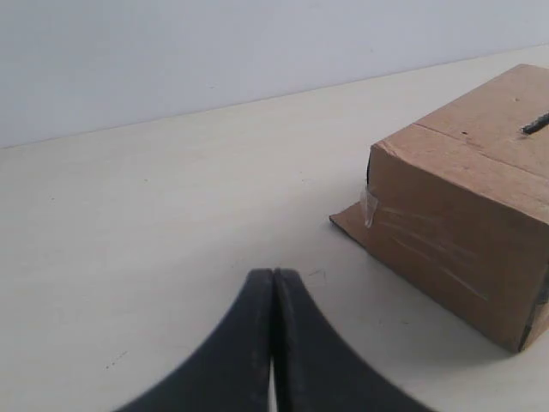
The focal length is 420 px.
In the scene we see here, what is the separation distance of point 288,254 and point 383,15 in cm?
41.9

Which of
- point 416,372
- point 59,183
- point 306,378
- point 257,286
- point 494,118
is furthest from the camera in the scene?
point 59,183

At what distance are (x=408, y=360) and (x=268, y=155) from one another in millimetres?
302

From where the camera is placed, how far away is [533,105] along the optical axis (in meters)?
0.323

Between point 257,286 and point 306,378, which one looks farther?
point 257,286

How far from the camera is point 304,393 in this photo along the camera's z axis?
63 mm

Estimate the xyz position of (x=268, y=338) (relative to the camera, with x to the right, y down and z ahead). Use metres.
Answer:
(-0.001, 0.032, 0.088)

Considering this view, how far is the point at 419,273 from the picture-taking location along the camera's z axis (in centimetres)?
31.6

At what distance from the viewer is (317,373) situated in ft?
0.226

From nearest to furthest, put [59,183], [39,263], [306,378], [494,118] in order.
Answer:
[306,378] → [494,118] → [39,263] → [59,183]

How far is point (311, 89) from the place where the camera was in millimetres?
668

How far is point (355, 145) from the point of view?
51.2cm

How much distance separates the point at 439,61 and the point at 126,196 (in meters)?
0.516

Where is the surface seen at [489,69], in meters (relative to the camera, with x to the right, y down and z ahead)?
(0.322, -0.175, 0.635)

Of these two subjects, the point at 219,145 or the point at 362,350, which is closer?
the point at 362,350

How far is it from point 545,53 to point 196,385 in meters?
0.764

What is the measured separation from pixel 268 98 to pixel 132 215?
30.5cm

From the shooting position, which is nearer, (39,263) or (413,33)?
(39,263)

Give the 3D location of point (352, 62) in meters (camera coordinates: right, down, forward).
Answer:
(0.123, -0.192, 0.653)

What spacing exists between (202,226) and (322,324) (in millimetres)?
349

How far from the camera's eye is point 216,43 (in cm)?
60.4

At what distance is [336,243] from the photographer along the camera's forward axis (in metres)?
0.379

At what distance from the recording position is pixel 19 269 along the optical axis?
0.413 metres
